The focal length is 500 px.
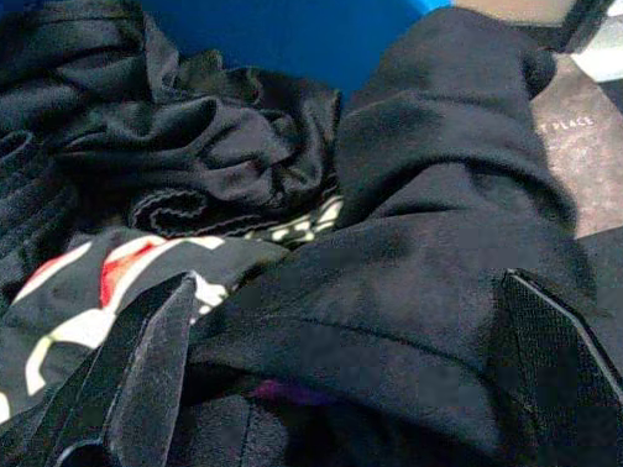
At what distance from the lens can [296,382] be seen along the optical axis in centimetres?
10.6

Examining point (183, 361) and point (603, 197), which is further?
point (603, 197)

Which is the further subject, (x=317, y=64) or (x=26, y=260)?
(x=317, y=64)

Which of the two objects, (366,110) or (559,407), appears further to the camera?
(366,110)

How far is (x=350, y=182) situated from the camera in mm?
171

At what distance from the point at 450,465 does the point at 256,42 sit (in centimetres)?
24.0

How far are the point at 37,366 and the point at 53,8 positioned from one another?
0.182m

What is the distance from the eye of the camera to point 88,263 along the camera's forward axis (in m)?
0.188

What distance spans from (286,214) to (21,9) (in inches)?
6.87

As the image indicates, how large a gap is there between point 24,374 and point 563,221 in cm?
18.8

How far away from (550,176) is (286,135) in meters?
0.135

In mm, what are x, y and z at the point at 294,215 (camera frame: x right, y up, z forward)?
(-8, 9, 245)

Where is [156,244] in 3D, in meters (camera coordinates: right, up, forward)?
(-0.065, -0.004, 0.209)

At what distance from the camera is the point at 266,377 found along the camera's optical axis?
109 millimetres

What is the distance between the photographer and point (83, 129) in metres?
0.233

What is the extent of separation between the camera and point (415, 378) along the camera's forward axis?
0.102 meters

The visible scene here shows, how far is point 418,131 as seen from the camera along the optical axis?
6.11 inches

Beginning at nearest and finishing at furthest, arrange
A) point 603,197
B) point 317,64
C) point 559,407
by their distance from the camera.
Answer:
1. point 559,407
2. point 317,64
3. point 603,197

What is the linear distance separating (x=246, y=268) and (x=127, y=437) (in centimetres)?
14.3

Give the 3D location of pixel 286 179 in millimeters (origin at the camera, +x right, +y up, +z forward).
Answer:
(-12, 25, 233)

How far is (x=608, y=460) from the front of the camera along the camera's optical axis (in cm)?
7.3

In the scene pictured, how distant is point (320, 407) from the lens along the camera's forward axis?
118 mm

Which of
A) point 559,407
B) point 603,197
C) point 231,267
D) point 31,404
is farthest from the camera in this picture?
point 603,197
